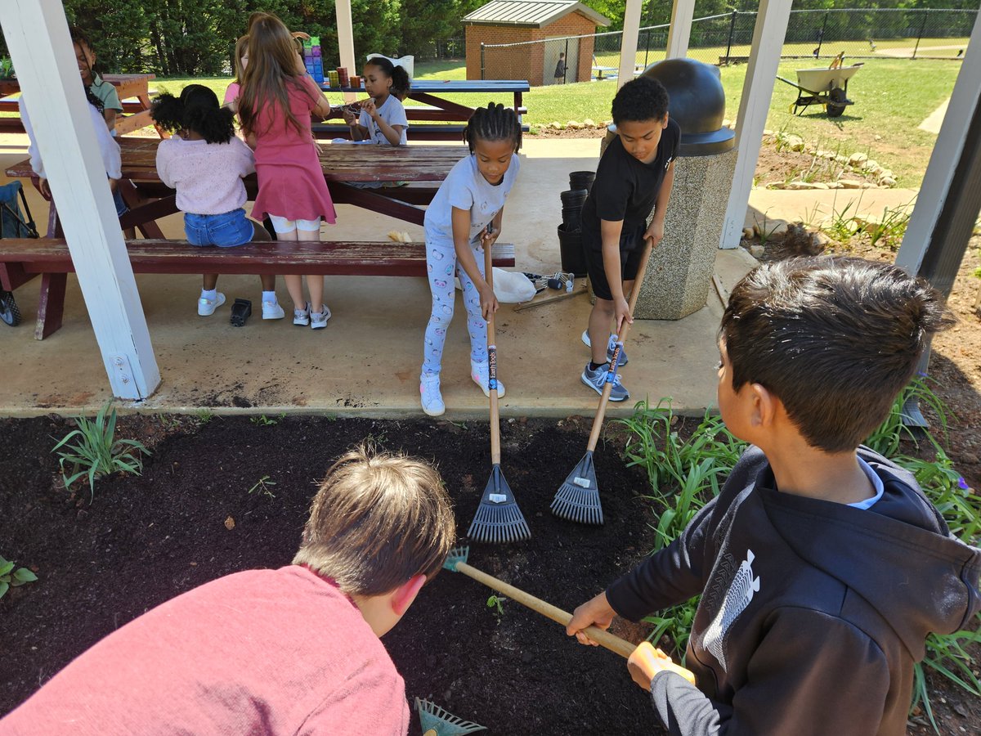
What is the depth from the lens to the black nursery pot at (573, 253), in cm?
425.4
